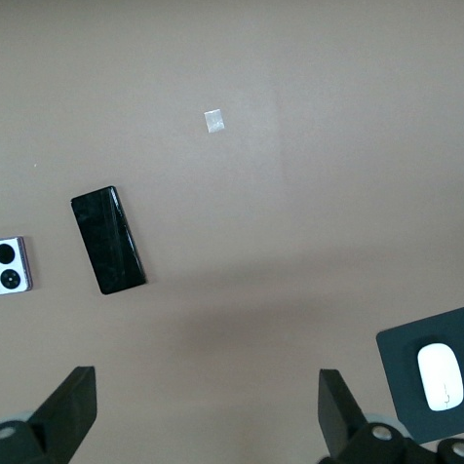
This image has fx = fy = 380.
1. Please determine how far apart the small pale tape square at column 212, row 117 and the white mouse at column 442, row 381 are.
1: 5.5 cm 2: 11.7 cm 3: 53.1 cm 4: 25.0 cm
3
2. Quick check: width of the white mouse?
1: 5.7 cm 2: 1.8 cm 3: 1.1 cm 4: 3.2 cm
1
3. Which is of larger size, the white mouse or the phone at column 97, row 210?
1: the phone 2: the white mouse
1
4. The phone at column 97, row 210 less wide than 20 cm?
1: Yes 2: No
1
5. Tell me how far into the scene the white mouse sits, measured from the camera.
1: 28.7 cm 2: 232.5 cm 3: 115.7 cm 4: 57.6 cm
4
